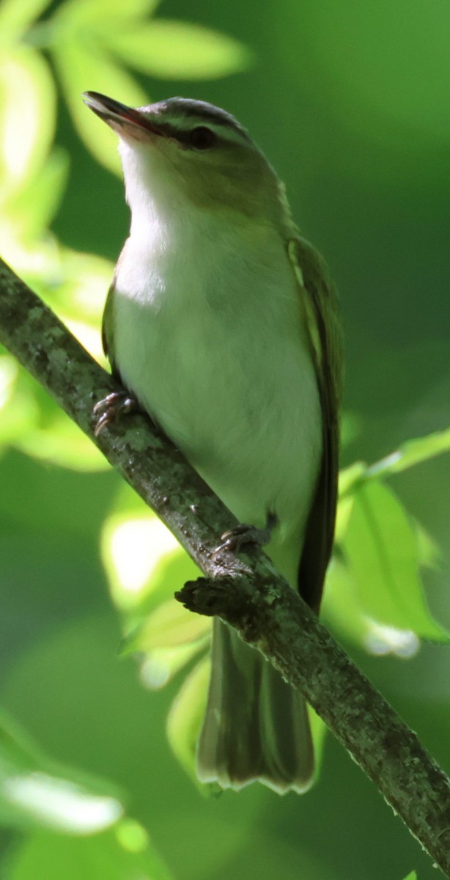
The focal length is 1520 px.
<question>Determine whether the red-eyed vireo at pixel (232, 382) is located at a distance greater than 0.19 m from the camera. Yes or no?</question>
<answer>Yes.</answer>
